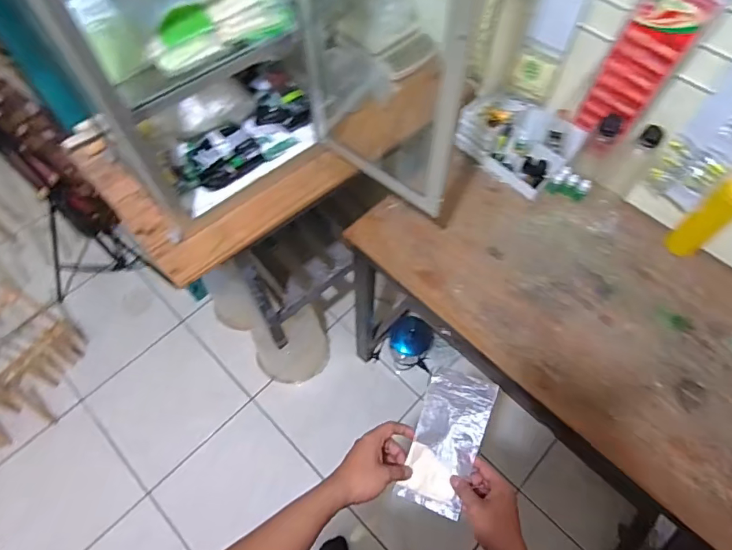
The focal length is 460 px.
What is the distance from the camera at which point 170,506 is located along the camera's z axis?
135.8cm

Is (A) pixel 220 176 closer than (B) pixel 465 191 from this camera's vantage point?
Yes

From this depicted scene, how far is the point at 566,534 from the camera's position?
131.8cm

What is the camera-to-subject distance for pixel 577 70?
87.0 centimetres

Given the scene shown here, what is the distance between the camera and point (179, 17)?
0.695 m

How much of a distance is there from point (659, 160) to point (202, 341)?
54.18 inches

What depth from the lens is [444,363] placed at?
1.519 meters

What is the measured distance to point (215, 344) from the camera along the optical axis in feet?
5.055

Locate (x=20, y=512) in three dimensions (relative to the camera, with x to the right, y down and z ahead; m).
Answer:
(-1.013, 0.694, 1.343)

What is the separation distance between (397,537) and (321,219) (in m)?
1.452

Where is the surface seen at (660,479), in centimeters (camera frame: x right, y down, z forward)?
(47.7, 33.2, 74.3)

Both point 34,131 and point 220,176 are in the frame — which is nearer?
point 220,176

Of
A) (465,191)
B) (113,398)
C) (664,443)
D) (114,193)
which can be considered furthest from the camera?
(113,398)

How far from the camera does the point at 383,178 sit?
0.838 metres

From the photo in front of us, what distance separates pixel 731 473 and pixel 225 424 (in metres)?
1.283

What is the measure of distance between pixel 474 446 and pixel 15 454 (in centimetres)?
148.2

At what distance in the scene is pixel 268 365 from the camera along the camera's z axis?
5.004 feet

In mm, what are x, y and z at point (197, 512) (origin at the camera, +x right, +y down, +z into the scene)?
(-503, 708, 1366)

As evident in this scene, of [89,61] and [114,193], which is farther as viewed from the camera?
[114,193]

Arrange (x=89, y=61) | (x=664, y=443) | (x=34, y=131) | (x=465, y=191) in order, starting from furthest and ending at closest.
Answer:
1. (x=34, y=131)
2. (x=465, y=191)
3. (x=664, y=443)
4. (x=89, y=61)

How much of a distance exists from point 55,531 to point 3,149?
110.3 centimetres

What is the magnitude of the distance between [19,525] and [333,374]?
39.26 inches

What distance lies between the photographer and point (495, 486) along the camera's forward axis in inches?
24.27
